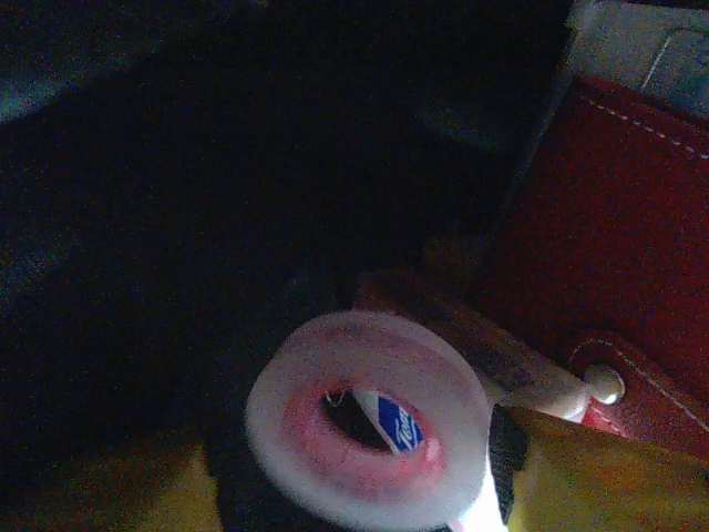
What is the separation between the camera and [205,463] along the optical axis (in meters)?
0.08

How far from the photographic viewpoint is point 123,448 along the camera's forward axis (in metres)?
0.07

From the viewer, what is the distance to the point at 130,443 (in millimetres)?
75

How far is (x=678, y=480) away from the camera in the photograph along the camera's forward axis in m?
0.06

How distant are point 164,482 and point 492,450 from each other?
0.06 metres

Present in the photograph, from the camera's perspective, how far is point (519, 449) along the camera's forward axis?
0.08 metres

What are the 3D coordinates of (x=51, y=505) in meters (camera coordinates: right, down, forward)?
(-0.041, 0.032, 0.059)

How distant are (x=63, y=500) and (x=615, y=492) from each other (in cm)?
7.5

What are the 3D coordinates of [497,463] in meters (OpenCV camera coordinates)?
(0.029, 0.039, 0.088)

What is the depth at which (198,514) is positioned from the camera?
0.240ft

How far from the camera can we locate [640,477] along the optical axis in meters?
0.06

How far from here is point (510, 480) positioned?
3.26 inches

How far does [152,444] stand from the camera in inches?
2.92

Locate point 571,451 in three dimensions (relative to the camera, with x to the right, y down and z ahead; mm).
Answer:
(35, 29, 69)

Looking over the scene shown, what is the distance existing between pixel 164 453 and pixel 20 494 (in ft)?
0.06
